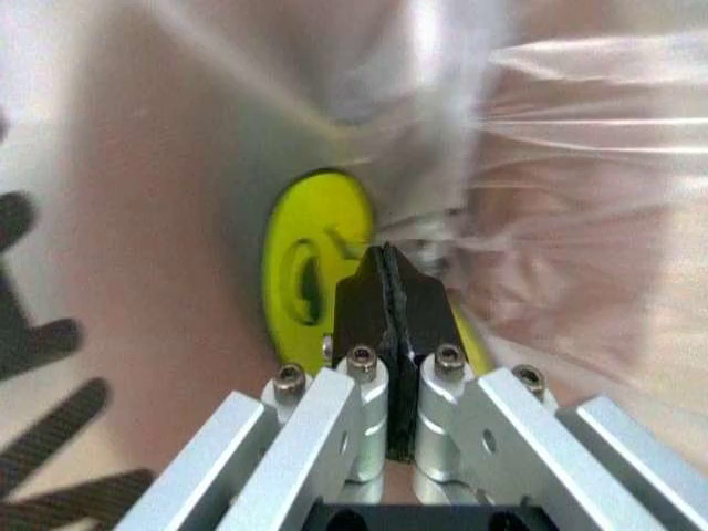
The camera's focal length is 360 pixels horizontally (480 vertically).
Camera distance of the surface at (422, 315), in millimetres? approximately 106 mm
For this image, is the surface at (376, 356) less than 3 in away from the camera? no
